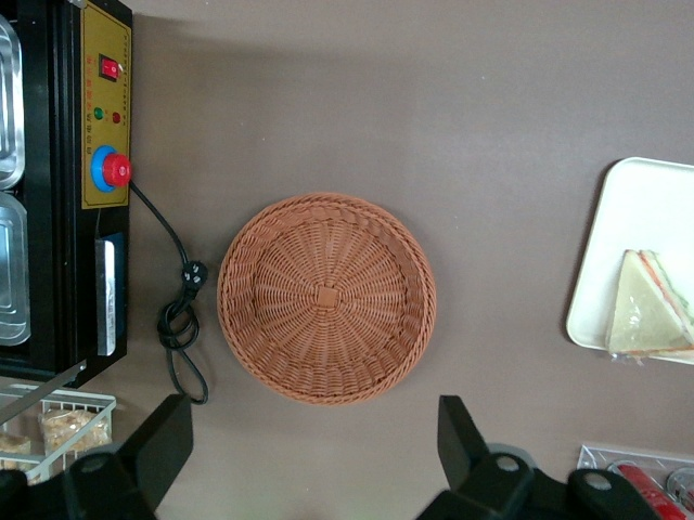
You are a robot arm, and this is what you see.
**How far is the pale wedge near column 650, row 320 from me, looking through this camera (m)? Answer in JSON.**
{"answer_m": 0.587}

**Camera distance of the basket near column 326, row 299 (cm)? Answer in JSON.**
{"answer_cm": 60.1}

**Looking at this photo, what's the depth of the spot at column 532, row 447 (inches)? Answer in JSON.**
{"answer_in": 25.3}

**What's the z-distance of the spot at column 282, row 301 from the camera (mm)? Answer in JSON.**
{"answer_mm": 609}

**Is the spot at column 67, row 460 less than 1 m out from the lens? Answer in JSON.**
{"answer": true}

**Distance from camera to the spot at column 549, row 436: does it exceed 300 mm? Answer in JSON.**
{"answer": true}

